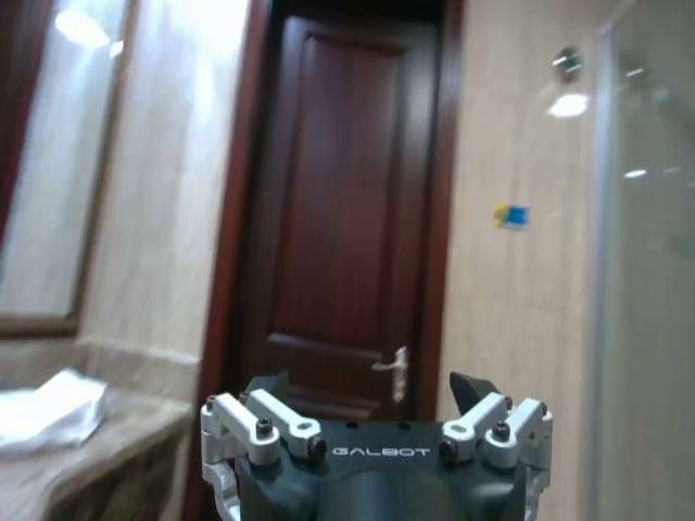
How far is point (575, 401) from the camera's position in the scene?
1168mm

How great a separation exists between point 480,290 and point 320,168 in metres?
0.673

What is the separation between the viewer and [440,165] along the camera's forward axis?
4.130ft

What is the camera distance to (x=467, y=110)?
1.295m

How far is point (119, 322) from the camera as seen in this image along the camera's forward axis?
120.7 centimetres

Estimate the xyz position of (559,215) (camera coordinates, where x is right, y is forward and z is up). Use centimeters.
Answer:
(73.9, 124.7, 12.7)

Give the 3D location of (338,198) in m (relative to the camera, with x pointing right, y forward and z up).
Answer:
(-0.050, 1.346, 0.186)

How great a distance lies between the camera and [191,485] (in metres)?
1.117

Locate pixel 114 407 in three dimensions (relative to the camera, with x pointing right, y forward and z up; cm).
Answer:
(-68.0, 100.9, -31.1)

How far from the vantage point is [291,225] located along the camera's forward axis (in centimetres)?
133.5

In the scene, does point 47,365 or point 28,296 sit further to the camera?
point 28,296

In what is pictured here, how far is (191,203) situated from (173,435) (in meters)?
0.584

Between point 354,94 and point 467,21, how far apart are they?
1.542ft

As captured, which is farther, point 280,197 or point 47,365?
point 280,197

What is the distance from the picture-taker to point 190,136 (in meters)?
1.281

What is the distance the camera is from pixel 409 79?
55.00 inches

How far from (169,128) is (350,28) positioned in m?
0.754

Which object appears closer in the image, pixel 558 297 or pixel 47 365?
pixel 47 365

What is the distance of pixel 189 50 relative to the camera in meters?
1.313

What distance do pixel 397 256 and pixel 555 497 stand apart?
782 millimetres

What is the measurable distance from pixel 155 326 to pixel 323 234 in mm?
625
